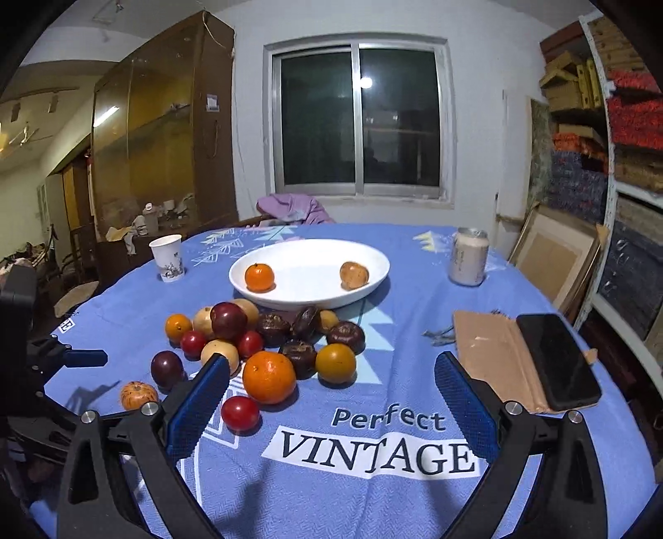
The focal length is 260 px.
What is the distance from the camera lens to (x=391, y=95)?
1257mm

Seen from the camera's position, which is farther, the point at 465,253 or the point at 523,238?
the point at 523,238

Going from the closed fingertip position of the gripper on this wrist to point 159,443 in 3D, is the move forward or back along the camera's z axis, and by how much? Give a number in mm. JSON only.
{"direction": "back", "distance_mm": 82}

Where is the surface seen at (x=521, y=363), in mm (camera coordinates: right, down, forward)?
(209, 89, 216)

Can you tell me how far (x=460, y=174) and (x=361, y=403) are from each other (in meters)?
1.507

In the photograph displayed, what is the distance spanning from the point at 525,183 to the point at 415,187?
74.3 cm

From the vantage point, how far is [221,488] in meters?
0.122

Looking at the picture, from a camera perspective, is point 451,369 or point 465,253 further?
point 465,253

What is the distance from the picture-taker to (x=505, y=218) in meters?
1.281

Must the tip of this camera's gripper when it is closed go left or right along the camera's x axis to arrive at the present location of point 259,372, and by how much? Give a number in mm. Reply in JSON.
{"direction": "left", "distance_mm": 62}

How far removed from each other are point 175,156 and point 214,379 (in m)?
1.573

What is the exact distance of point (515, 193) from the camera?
3.968 ft

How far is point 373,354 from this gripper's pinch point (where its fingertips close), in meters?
0.147

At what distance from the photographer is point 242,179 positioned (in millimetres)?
1512

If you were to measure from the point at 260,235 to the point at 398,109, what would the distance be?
1.284 metres

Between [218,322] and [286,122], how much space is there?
5.471 feet

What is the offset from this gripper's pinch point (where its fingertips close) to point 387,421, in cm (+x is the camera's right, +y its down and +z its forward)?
(4.1, 7.1, 4.5)

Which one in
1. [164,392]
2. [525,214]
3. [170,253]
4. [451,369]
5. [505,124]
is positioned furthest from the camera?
[525,214]

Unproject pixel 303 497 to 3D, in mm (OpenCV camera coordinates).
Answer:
(-20, 141, 123)

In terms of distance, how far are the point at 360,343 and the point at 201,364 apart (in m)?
0.178

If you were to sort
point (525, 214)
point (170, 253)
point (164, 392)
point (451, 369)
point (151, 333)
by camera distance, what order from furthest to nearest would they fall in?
1. point (525, 214)
2. point (170, 253)
3. point (151, 333)
4. point (164, 392)
5. point (451, 369)

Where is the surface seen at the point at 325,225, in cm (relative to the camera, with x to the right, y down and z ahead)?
(-2.1, -16.8, 73.5)

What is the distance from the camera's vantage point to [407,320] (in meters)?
0.317

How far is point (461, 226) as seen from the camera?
1.414 meters

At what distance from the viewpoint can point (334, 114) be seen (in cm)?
138.3

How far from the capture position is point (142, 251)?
1.188 m
